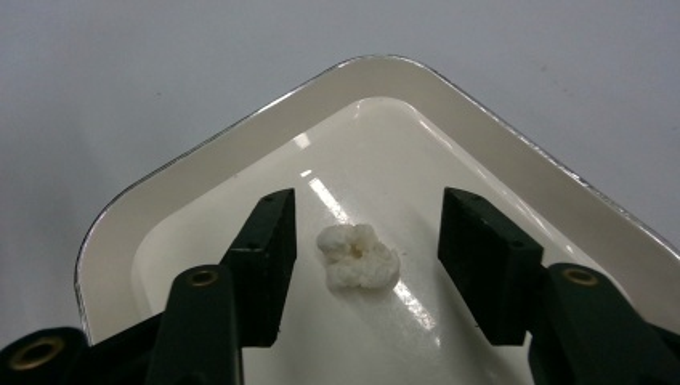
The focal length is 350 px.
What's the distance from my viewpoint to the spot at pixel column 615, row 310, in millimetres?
57 mm
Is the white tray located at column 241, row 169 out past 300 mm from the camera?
No
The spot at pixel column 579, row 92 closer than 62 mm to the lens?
No
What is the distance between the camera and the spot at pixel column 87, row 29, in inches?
9.0 in
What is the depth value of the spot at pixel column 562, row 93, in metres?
0.147 m
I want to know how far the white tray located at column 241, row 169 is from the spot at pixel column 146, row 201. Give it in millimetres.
38 mm
